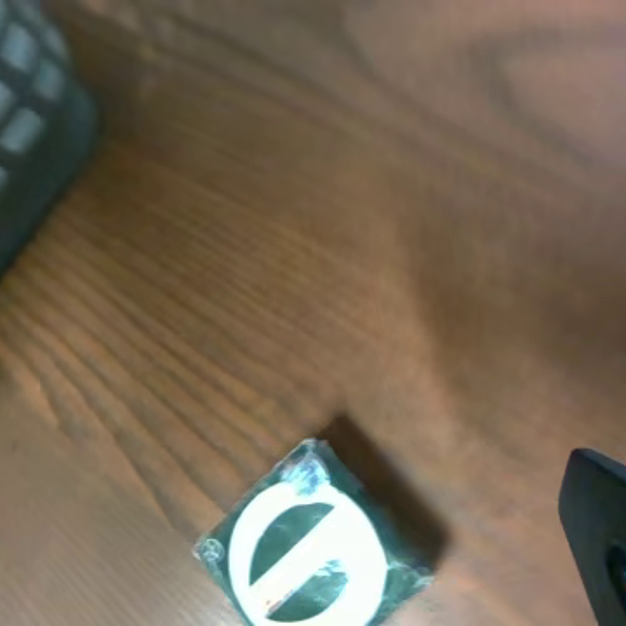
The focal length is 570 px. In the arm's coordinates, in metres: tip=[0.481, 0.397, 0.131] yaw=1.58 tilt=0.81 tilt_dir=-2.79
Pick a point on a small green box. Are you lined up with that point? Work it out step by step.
Small green box: pixel (306, 555)
Where the gripper would land if it went straight down: (369, 508)
Gap right in the image ≈ -0.023 m
Gap up in the image ≈ -0.017 m
Image right, in the arm's axes = (cos(yaw), sin(yaw)) = (cos(1.58), sin(1.58)) = (-0.009, 1.000)
Image up, in the arm's axes = (-sin(yaw), cos(yaw)) = (-1.000, -0.009)
Move = gap right × image right + gap up × image up = -0.023 × (-0.009, 1.000) + (-0.017) × (-1.000, -0.009) = (0.017, -0.023) m
Target = tip + move = (0.481, 0.397) + (0.017, -0.023) = (0.498, 0.374) m
Distance to move = √(0.017² + (-0.023)²) = 0.029 m
Lined up (within 0.02 m)? 0.029 ≥ 0.02, so no
